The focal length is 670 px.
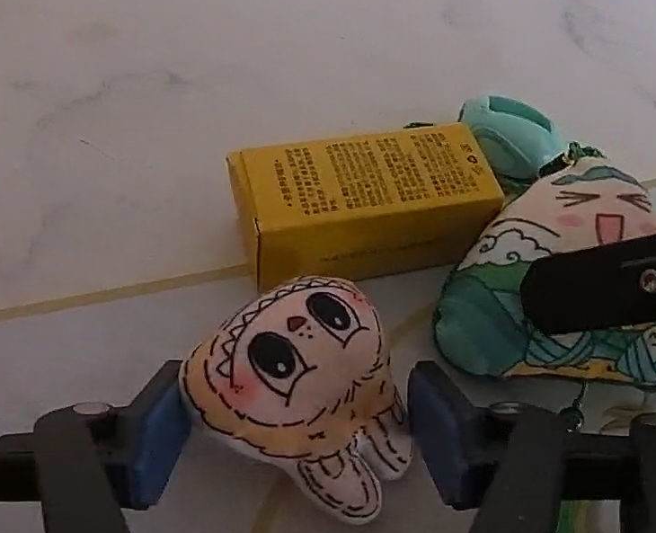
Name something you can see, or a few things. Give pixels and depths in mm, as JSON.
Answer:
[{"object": "cream-and-yellow cartoon-face plush pouch", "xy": [299, 390], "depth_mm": 137}]

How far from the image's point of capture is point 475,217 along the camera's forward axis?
187mm

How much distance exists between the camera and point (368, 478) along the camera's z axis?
14.3 cm

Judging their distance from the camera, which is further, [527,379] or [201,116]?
[201,116]

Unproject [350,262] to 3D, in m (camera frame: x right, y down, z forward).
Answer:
(0.006, -0.001, 0.188)

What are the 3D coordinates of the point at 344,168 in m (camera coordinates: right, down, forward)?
(0.005, -0.027, 0.182)

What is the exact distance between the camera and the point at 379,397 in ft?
0.480

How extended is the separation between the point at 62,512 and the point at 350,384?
7.9cm

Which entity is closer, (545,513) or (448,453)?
(545,513)

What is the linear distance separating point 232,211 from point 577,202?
10.4 cm

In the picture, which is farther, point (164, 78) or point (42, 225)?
point (164, 78)

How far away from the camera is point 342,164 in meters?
0.183

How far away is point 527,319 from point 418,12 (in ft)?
0.584

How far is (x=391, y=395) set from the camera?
0.150 m

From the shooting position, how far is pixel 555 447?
0.090 m

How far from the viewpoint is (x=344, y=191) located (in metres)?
0.177

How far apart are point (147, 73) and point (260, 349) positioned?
14.9 cm

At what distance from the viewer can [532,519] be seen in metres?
0.073
